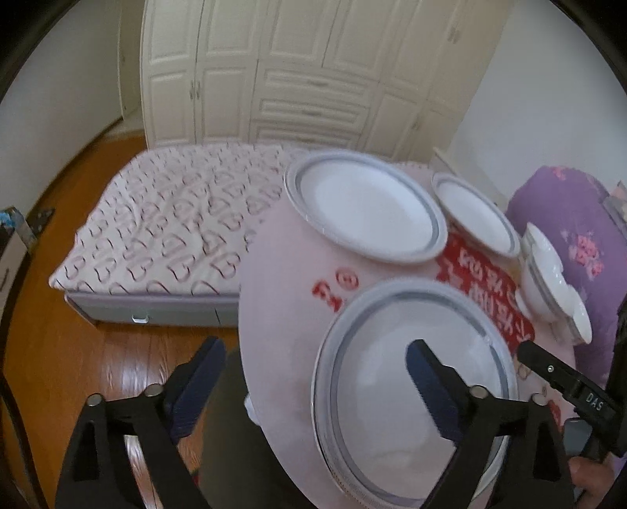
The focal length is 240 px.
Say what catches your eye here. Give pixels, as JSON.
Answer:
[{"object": "mattress", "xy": [176, 224]}, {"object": "purple quilt", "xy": [568, 219]}, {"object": "wooden floor", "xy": [78, 352]}]

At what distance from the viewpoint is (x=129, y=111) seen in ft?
6.591

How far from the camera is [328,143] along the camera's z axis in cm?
164.3
